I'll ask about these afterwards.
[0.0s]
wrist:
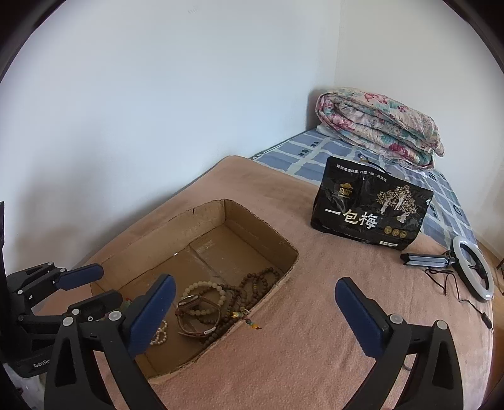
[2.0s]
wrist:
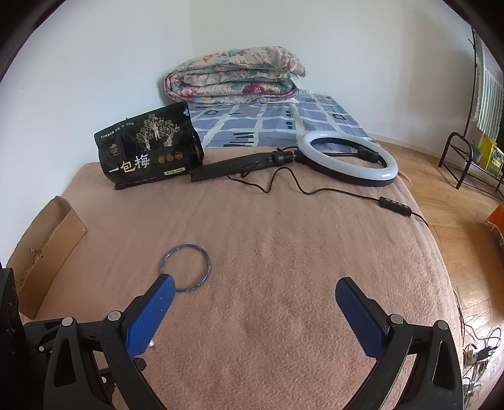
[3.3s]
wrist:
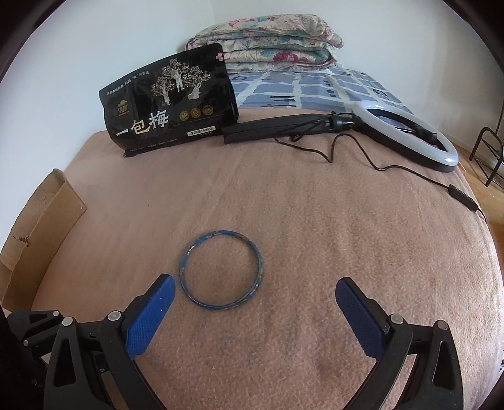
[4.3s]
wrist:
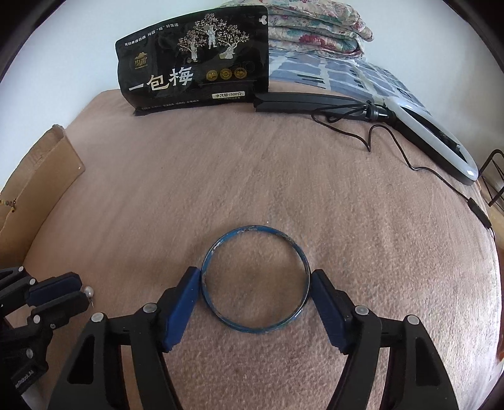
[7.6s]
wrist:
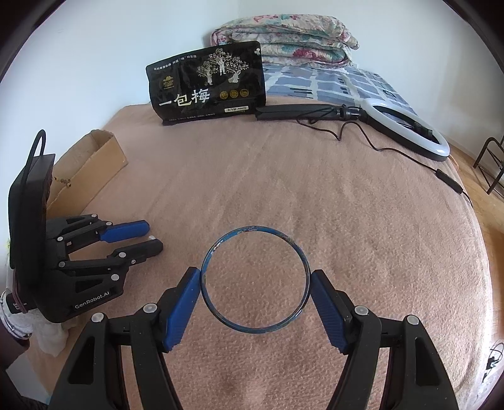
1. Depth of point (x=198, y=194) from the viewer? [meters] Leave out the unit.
0.224
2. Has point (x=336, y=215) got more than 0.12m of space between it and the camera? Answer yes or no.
yes
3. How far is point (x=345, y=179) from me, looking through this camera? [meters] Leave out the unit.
0.223
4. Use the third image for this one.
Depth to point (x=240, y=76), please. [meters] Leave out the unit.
0.663
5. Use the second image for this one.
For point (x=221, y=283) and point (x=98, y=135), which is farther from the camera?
point (x=98, y=135)
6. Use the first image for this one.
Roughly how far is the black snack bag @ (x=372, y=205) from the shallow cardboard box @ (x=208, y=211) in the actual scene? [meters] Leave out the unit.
0.295
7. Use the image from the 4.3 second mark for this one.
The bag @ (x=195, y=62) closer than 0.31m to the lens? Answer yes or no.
yes
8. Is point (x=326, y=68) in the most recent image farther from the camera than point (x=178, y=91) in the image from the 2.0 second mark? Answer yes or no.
no
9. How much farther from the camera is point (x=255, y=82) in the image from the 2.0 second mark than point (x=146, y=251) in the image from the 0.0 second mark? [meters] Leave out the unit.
0.554
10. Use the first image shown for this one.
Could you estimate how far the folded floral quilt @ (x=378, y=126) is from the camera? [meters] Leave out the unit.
0.745
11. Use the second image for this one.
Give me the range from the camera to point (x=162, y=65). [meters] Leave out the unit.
0.769
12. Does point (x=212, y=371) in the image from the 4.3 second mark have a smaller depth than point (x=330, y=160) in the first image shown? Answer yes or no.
yes
